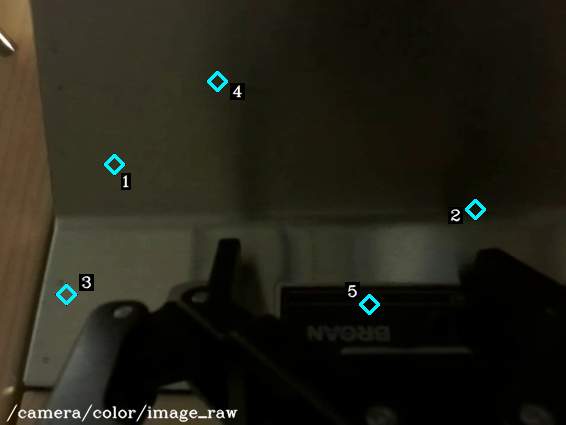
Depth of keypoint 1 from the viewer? About 15.9 centimetres.
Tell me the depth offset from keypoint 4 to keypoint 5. About 2.6 centimetres.
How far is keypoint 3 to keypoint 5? About 11.8 centimetres.
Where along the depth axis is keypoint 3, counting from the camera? About 17.0 centimetres.
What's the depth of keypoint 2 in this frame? About 16.6 centimetres.
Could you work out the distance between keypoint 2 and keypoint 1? About 13.6 centimetres.
